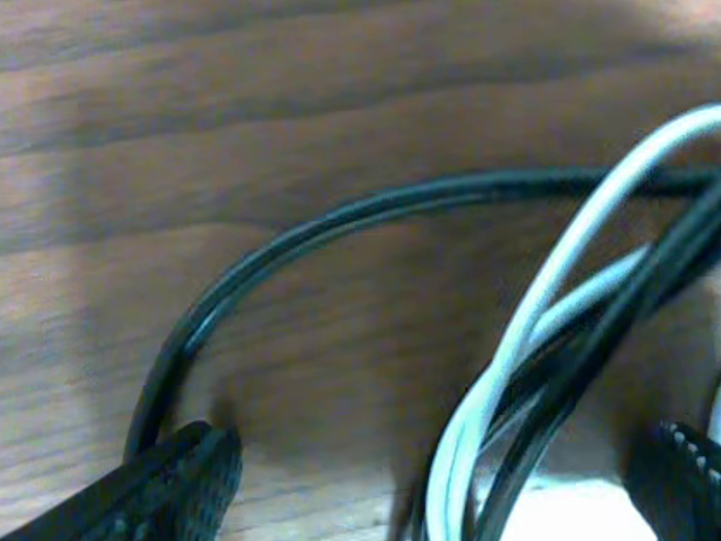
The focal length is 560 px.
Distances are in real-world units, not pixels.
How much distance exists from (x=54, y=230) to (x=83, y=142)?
0.61 inches

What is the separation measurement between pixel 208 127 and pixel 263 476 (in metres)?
0.06

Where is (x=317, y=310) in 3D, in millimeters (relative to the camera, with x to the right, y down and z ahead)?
(-7, 7, 95)

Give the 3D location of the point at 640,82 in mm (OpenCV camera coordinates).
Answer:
(43, -29, 81)

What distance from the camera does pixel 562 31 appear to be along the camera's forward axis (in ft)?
0.27

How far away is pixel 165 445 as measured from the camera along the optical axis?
87 millimetres

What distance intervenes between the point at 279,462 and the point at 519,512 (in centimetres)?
4.3

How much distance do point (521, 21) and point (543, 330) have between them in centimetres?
4.9

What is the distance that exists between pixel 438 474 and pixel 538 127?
6.0 cm

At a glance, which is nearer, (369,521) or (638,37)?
(638,37)

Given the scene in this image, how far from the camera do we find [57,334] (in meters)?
0.10

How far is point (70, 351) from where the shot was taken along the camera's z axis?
0.337ft

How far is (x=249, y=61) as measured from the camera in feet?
0.29

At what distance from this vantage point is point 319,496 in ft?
0.34

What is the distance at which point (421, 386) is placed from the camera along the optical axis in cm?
9.5

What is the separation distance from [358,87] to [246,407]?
5.7 cm

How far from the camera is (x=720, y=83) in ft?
0.26

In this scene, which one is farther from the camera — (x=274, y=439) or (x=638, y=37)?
(x=274, y=439)

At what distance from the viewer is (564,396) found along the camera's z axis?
0.09 m

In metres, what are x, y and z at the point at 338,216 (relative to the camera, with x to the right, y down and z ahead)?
(-0.003, -0.009, 0.092)
